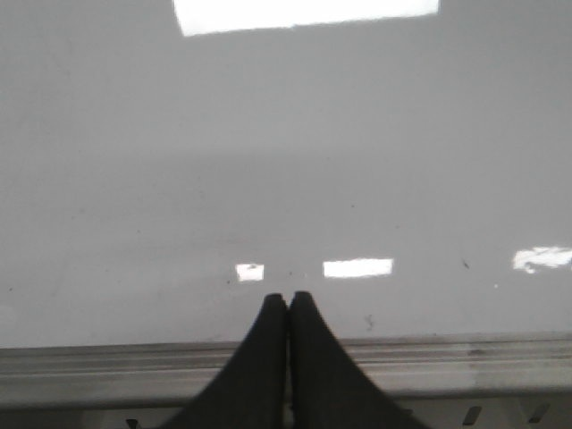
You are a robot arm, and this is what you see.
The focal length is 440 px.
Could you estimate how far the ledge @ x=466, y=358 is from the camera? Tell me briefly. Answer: The distance from the camera to the ledge @ x=466, y=358 is 14.9 cm.
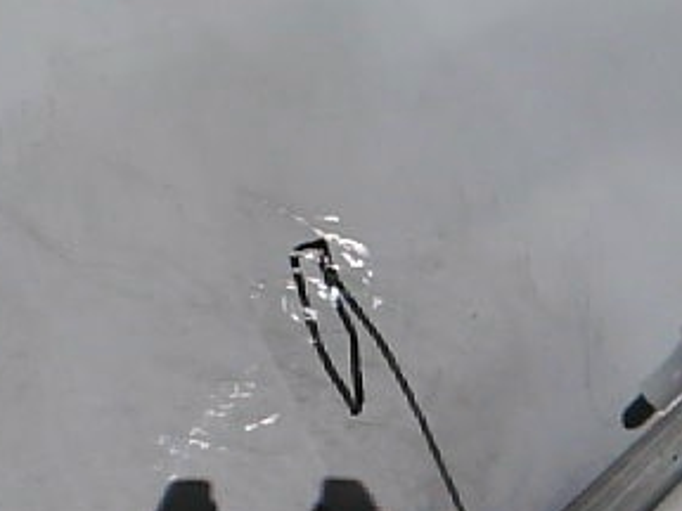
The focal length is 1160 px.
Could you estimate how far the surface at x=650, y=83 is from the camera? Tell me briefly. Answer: The distance from the camera to the surface at x=650, y=83 is 49.8 cm.
